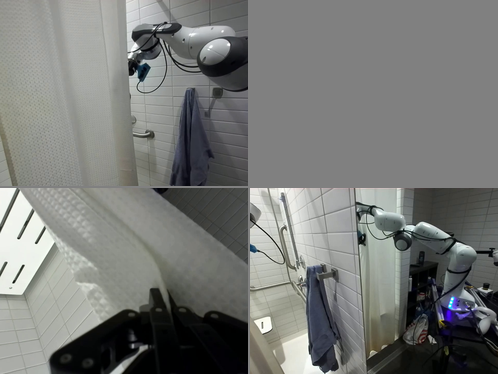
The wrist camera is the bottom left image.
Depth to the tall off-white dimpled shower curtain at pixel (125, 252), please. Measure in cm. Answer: 20.2 cm
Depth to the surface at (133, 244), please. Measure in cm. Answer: 20.3 cm
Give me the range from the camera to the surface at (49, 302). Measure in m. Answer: 1.115 m
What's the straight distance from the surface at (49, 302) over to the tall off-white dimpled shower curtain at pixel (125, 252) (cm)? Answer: 102.5 cm
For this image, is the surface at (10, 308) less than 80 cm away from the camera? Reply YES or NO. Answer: NO
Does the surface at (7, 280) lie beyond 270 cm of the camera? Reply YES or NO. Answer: NO
